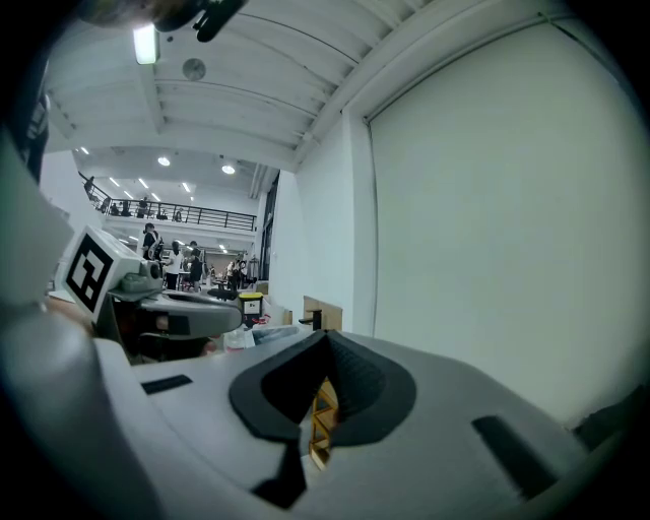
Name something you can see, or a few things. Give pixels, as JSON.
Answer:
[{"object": "rack", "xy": [321, 416]}]

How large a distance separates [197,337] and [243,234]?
7646 mm

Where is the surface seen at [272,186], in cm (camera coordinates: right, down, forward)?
(-244.9, -308.8, 617.6)

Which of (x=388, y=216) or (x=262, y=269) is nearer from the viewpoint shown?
(x=388, y=216)

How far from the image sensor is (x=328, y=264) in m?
1.10

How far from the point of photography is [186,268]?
145.53 inches

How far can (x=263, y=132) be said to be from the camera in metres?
1.58

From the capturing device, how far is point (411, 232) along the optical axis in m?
0.75

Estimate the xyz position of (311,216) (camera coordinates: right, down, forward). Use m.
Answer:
(-0.165, -0.387, 1.464)

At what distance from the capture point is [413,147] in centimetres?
74.8

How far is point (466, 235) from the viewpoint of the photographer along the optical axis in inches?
20.39

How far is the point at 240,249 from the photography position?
640.1 centimetres

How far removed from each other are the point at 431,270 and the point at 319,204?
1050mm

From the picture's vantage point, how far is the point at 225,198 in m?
6.18

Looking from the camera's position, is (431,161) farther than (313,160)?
No

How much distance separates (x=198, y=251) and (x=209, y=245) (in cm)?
192.8

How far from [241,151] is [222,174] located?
564.2cm

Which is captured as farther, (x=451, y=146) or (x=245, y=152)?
(x=245, y=152)
